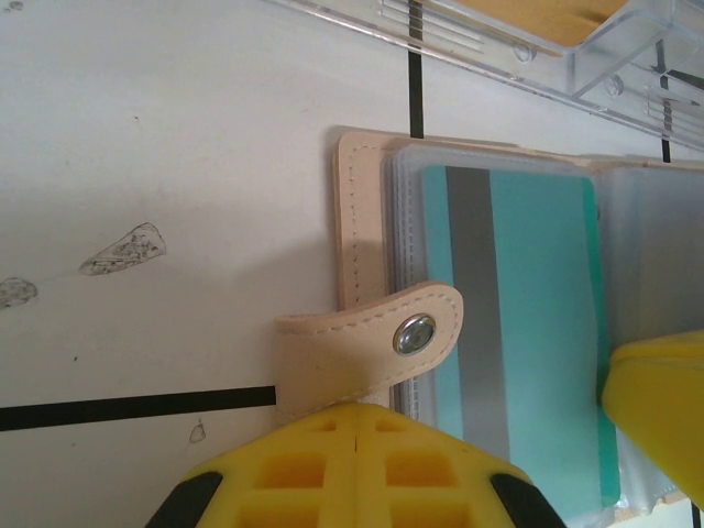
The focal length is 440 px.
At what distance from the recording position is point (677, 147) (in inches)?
5.94

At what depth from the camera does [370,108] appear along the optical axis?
106mm

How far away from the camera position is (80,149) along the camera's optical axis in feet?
0.267

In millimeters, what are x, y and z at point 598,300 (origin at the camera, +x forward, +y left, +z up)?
(114, -66, -9)

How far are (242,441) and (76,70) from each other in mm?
79

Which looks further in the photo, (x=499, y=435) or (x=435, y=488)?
(x=499, y=435)

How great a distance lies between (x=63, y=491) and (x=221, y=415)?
0.029m

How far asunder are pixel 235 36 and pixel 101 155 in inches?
1.52

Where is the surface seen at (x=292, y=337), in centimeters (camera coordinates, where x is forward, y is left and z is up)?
(8.4, 1.1, -1.4)

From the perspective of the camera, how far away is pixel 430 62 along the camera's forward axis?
114mm

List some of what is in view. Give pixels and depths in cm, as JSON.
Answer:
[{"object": "snap strap", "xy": [369, 341], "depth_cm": 8.2}, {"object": "teal credit card", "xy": [539, 308], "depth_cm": 10.6}]

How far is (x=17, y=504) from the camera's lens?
2.89 inches

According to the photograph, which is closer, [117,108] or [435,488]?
[435,488]

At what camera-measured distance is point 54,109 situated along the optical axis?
80mm

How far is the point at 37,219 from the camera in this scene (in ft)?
0.255

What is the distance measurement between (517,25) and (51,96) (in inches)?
4.48

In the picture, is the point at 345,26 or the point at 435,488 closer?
the point at 435,488

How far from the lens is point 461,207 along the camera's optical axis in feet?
0.329
